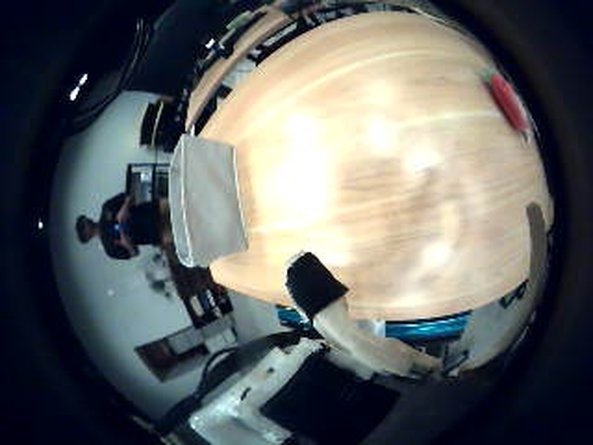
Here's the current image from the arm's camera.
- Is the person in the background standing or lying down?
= Standing
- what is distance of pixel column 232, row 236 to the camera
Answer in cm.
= 34.1
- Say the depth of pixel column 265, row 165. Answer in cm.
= 31.2
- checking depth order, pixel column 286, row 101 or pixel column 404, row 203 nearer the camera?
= pixel column 404, row 203
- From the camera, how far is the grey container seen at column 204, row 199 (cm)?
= 29.3
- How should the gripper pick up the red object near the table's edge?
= Grip it gently around its narrow middle and lift it straight up, taking care not to push it off the edge.
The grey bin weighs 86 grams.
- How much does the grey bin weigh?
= 86 grams
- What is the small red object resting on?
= The red object is resting on the light wooden table.
